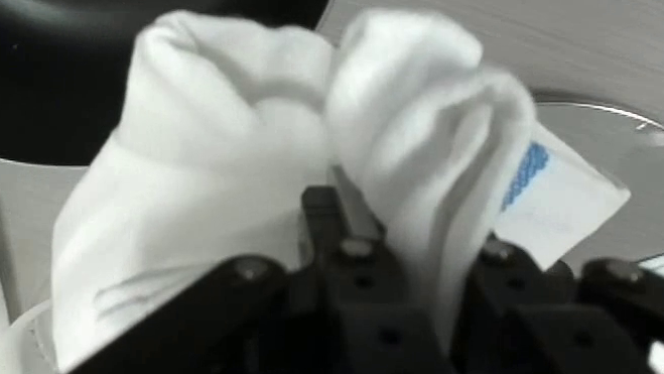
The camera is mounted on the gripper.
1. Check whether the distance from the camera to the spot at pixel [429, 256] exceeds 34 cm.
no
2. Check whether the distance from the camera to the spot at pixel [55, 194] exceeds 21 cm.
yes
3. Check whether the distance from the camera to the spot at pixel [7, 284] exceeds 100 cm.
no
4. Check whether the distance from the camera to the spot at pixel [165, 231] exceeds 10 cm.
yes
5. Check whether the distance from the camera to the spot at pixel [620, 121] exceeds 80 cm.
no
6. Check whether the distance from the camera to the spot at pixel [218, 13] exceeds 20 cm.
yes
